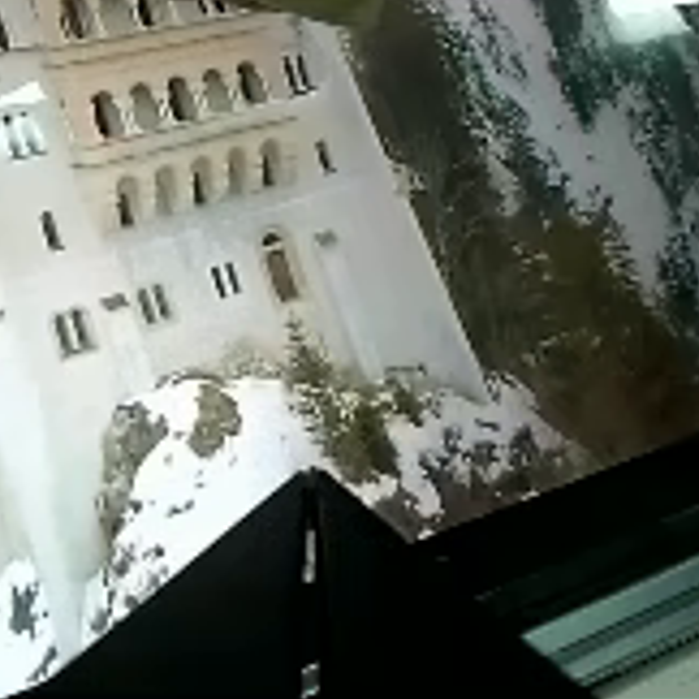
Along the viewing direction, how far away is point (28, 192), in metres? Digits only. 0.434
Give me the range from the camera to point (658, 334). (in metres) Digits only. 0.566
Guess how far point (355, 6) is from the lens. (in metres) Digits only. 0.517
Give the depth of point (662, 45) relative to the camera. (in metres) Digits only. 0.596
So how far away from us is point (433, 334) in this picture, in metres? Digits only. 0.507
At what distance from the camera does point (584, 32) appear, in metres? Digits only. 0.574
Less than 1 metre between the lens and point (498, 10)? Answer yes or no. yes
